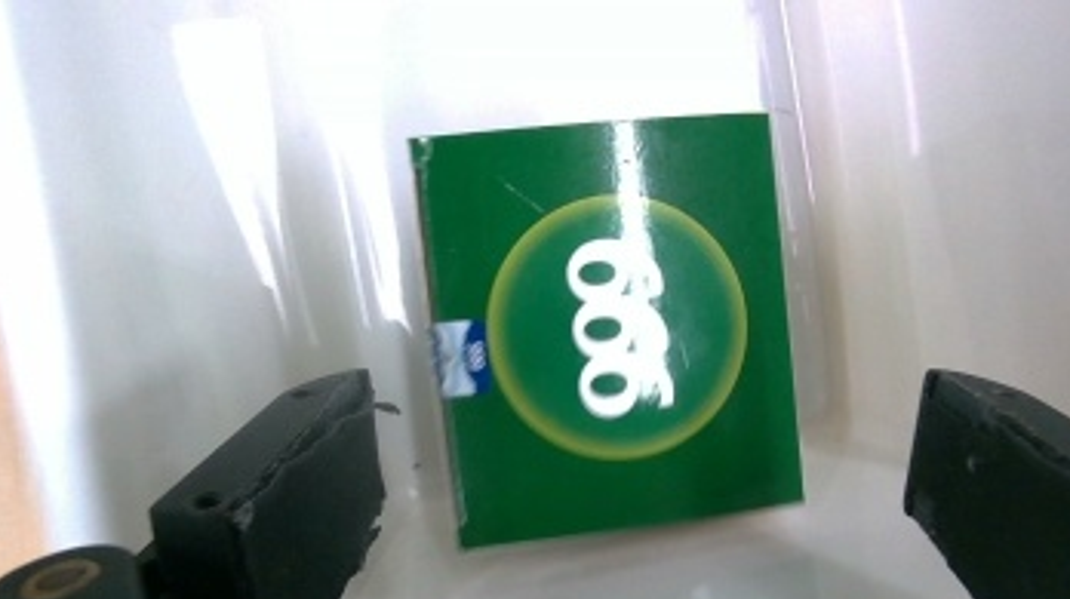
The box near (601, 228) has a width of 0.075 metres.
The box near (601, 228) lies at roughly 0.141 metres from the camera.
